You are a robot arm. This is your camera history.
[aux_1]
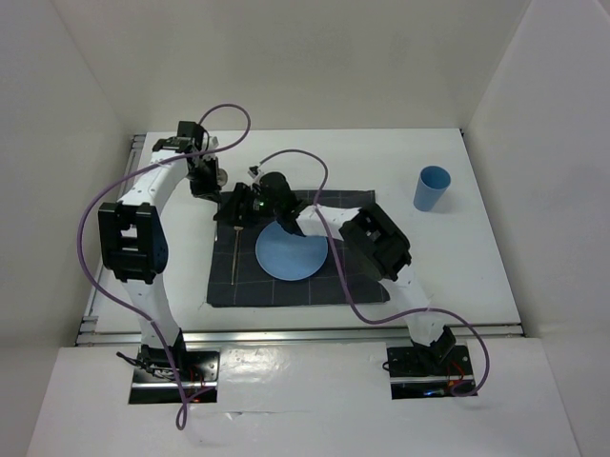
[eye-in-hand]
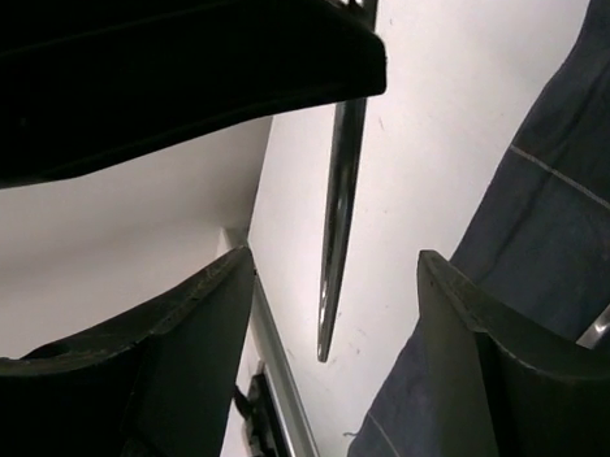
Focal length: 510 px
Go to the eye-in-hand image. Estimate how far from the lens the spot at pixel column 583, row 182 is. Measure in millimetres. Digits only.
156
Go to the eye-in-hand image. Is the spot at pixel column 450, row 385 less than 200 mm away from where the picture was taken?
yes
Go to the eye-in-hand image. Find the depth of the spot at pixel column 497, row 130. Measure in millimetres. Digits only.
201
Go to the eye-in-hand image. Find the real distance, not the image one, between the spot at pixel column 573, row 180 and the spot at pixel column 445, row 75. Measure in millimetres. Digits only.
95
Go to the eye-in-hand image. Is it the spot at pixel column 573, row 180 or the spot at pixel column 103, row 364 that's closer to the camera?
spot at pixel column 103, row 364
